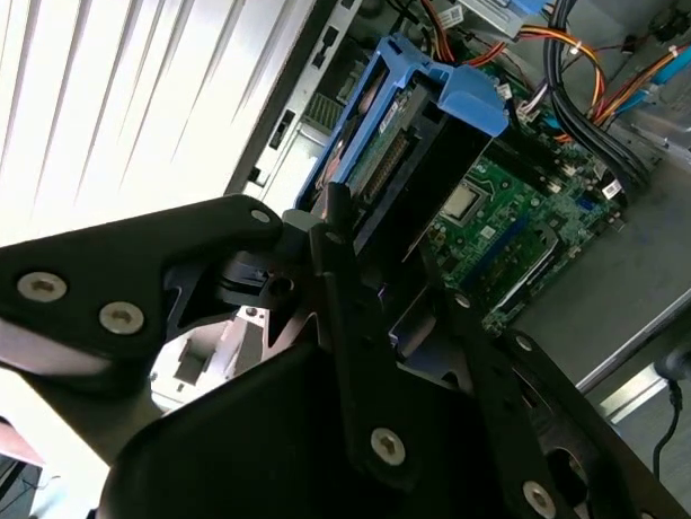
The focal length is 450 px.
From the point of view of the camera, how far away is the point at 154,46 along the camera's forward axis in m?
0.408

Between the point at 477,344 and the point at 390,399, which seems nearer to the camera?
the point at 390,399

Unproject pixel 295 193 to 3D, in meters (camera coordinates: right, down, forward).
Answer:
(-0.034, -0.046, 0.310)

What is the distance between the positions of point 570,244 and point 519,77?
0.629ft

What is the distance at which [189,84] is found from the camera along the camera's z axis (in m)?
0.424

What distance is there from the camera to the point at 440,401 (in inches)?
3.44

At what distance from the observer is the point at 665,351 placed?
1.158ft

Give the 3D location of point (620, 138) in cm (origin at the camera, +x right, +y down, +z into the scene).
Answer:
(27.6, -12.1, 44.6)

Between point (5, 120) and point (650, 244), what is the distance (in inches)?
25.21

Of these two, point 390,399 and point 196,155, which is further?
point 196,155

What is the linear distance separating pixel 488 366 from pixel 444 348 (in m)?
0.014

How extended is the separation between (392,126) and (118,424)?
111 millimetres

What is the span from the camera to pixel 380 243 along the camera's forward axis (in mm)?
140

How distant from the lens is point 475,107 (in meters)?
0.118

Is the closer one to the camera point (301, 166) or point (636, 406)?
point (301, 166)

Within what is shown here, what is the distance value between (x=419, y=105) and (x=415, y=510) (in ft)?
0.341

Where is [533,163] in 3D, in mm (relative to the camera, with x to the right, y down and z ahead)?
(184, -94, 437)

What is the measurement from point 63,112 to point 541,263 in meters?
0.490

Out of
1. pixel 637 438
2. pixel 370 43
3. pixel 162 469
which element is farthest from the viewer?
pixel 637 438

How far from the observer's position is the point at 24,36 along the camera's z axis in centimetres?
40.4

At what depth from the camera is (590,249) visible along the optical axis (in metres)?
0.477

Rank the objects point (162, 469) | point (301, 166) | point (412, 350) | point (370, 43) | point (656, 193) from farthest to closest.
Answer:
point (656, 193)
point (370, 43)
point (301, 166)
point (412, 350)
point (162, 469)

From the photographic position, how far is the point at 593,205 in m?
0.460
